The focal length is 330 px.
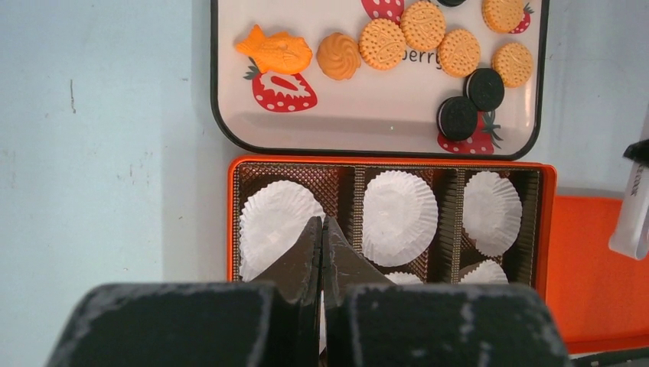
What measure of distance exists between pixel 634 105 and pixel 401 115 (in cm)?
35.4

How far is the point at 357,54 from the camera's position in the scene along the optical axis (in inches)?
12.04

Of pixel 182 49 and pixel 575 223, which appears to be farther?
pixel 575 223

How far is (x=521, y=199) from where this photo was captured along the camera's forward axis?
35.7 cm

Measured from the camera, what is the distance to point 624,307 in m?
0.465

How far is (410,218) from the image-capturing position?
34.3cm

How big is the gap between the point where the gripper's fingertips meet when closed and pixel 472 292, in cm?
11.8

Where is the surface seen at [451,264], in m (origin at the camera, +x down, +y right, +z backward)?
(0.078, 0.122, -0.320)

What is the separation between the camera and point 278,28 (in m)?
0.291

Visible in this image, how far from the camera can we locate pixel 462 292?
1.29 inches

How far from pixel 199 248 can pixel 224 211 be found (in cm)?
3.9

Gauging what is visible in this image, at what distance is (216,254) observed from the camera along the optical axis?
29.5cm

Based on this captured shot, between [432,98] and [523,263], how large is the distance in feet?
0.676

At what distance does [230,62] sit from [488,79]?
263 millimetres

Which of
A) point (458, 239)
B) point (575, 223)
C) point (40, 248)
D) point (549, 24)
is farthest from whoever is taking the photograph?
point (575, 223)

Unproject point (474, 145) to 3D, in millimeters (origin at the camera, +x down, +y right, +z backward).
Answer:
(-43, 163, -358)

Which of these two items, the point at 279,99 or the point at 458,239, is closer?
the point at 279,99

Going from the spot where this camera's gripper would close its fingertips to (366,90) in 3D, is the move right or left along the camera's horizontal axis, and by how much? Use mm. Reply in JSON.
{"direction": "right", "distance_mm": 41}

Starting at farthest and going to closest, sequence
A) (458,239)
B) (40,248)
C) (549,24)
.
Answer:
(549,24), (458,239), (40,248)

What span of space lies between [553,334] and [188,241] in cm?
29.6

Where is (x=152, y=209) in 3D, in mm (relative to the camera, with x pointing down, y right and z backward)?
(21, -147, -277)

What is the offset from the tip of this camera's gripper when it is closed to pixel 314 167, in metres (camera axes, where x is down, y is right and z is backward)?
(-0.033, -0.009, -0.150)

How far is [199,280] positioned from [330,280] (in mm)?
252

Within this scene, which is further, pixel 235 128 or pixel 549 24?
pixel 549 24

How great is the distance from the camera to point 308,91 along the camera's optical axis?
0.999ft

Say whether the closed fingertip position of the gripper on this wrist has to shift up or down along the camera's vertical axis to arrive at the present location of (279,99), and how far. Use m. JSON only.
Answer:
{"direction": "up", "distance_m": 0.095}

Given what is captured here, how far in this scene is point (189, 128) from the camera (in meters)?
0.279
